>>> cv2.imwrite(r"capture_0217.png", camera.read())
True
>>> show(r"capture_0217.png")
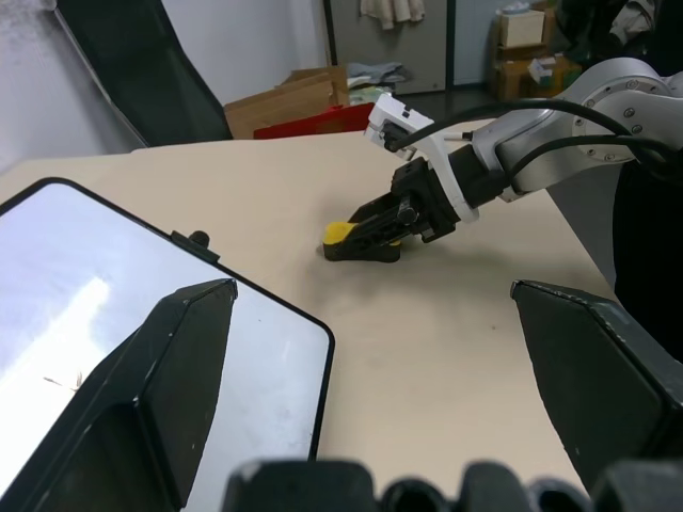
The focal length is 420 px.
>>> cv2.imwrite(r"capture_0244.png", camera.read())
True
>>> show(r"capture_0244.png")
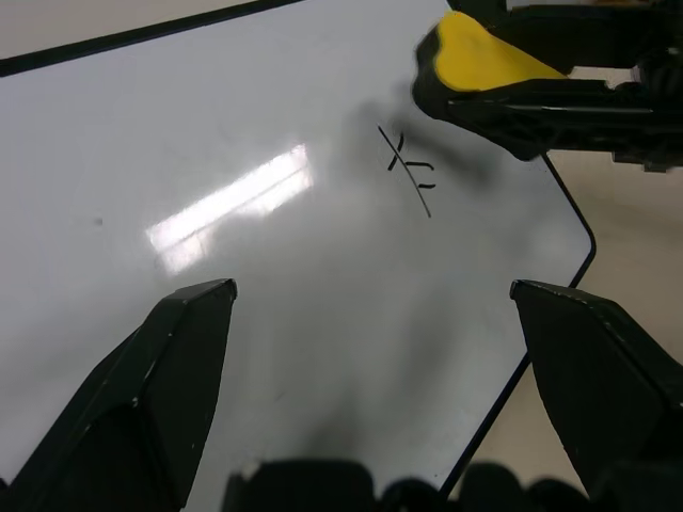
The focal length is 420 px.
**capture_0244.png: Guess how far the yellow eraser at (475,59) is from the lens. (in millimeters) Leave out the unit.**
145

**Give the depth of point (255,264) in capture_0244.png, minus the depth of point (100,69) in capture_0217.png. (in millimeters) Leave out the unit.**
-767

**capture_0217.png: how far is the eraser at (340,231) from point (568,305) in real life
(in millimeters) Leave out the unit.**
296

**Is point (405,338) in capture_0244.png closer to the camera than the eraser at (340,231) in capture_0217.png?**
Yes

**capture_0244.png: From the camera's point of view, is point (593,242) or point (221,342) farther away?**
point (593,242)

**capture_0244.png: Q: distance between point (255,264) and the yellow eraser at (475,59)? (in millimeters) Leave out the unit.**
104

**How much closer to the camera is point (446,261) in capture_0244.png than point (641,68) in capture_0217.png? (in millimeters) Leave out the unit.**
73

